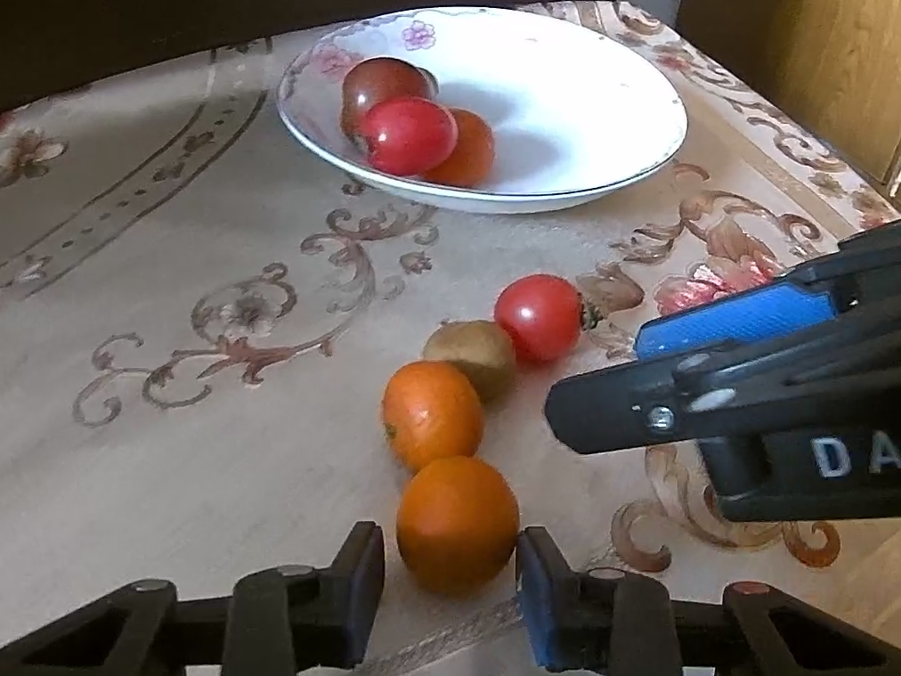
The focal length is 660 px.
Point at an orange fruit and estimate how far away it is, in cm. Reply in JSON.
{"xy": [457, 517], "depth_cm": 14.8}
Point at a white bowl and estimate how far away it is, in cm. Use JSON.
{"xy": [586, 118], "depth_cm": 30.6}
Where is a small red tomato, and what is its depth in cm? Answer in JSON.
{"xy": [408, 135], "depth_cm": 22.0}
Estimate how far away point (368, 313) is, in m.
0.233
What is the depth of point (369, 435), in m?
0.201
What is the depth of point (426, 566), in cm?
15.0
